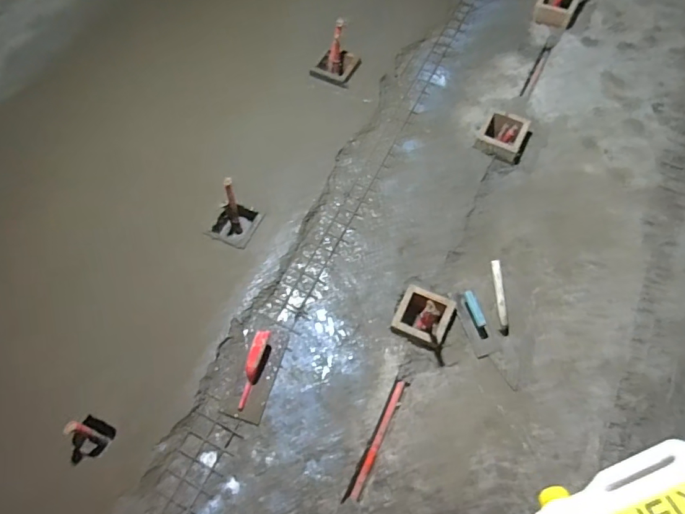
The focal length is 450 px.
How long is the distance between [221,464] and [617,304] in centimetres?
130.1

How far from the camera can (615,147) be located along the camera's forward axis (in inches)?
65.01

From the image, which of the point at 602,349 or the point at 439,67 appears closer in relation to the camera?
the point at 602,349

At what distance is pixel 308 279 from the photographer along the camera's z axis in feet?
4.85

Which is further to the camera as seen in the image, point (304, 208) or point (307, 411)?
point (304, 208)

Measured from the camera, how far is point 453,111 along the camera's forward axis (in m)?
1.76

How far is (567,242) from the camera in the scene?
1512 millimetres

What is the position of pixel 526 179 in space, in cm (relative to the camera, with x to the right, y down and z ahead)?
(66.4, -27.8, 161.4)

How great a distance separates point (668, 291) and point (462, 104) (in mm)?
972

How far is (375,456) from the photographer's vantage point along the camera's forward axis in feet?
4.24

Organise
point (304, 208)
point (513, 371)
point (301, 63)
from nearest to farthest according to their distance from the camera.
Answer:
point (513, 371)
point (304, 208)
point (301, 63)

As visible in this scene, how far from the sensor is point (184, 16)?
1.84 meters

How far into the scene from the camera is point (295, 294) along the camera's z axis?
145.8 centimetres

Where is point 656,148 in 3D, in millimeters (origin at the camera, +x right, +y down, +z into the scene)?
(1172, -403, 1671)

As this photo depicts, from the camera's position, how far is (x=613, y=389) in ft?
4.38

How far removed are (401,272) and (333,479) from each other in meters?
0.66

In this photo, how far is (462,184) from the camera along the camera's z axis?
5.343 feet

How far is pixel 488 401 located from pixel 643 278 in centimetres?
69.5

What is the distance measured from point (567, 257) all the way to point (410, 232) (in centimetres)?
52.5

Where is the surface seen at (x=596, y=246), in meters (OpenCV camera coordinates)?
(0.870, -0.035, 1.533)

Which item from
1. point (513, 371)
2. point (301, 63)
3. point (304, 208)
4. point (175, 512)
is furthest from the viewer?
point (301, 63)

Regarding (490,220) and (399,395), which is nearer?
(399,395)

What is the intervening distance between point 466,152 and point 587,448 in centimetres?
103.9
